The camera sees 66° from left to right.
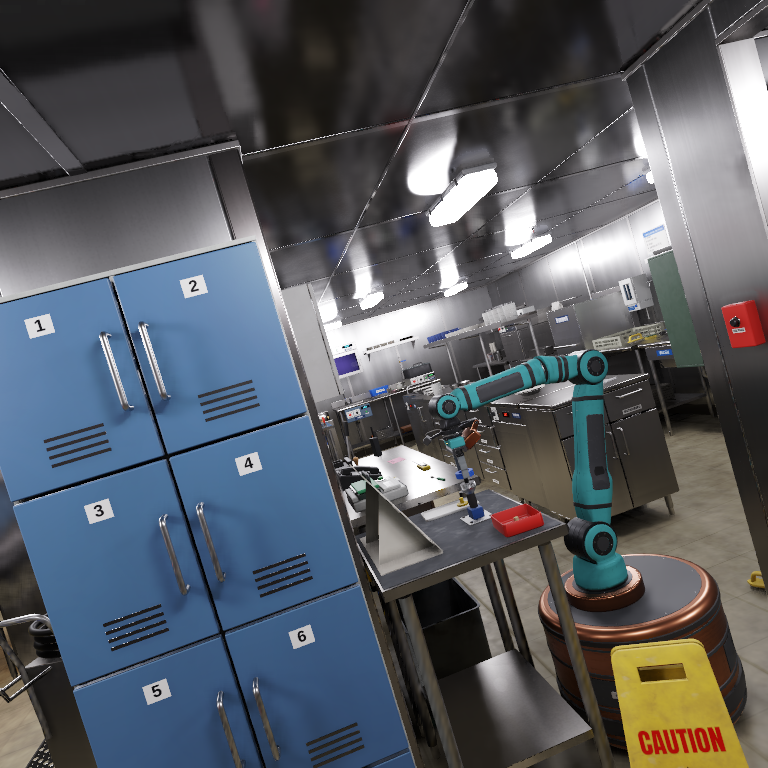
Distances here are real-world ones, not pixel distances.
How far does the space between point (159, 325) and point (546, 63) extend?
1.398 meters

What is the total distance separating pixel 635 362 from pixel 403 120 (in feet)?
17.081

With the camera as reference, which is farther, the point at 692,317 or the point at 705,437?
the point at 705,437

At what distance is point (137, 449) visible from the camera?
1.250m

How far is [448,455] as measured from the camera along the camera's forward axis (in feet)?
20.144

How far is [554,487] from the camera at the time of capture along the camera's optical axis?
3745 millimetres

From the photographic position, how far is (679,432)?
17.937 ft

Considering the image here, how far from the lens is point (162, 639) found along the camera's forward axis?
1254mm

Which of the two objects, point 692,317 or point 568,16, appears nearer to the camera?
point 568,16

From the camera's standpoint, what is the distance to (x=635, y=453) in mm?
3539

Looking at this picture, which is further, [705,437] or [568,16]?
[705,437]

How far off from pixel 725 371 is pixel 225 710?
6.039 ft

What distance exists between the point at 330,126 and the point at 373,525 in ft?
4.220

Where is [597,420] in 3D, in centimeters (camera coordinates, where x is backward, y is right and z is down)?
(-200.8, 73.1, 12.5)

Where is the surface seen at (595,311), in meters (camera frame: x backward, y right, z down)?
(-6.248, 2.253, -0.772)

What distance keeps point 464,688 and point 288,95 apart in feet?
6.453

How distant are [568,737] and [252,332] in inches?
56.86

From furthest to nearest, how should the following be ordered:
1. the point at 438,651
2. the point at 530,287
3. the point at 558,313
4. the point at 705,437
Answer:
the point at 530,287
the point at 558,313
the point at 705,437
the point at 438,651

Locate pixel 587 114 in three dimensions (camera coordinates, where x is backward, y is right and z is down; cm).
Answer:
(-239.9, 83.2, -110.2)

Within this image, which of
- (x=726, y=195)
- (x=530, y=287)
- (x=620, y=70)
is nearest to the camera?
(x=726, y=195)

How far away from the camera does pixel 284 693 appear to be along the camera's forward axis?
4.264 ft

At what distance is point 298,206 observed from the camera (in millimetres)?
2481

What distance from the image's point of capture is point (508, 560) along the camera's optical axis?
3696 millimetres
